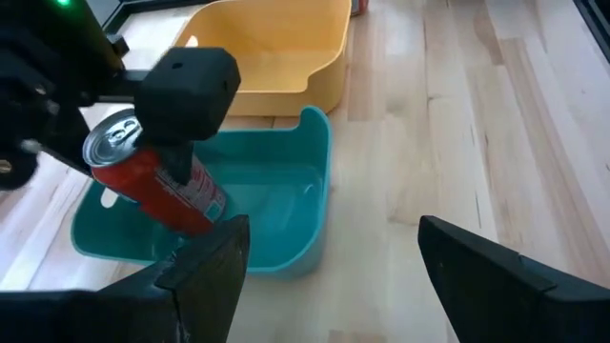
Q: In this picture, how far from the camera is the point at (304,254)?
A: about 20.0 cm
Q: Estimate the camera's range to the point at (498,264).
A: about 6.9 cm
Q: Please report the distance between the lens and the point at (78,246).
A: about 22.9 cm
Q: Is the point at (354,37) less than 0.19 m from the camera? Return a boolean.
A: false
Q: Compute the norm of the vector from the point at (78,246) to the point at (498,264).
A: about 27.0 cm
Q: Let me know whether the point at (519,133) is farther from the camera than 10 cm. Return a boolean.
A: true
